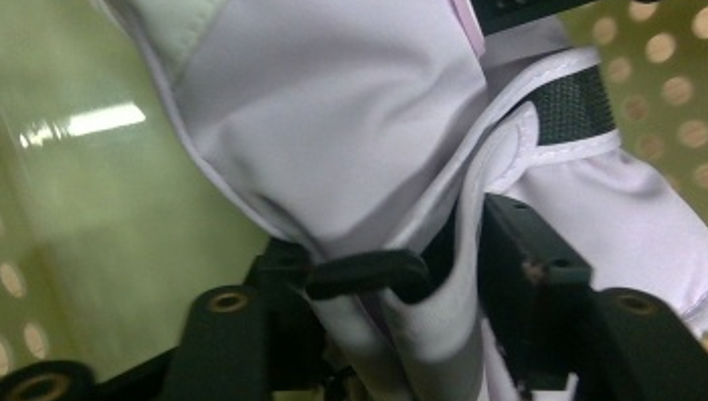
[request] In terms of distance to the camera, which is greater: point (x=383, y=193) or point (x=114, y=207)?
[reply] point (x=114, y=207)
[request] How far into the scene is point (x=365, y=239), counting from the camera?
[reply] 8.7 centimetres
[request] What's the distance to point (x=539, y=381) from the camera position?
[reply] 7.3 centimetres
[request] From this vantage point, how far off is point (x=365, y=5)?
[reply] 8.0 centimetres
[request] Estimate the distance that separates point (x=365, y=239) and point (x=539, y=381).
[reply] 4.0 centimetres
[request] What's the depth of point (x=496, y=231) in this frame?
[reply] 8.5 centimetres
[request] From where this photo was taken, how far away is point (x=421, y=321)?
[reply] 7.2 centimetres
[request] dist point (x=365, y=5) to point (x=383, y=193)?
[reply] 3.4 centimetres
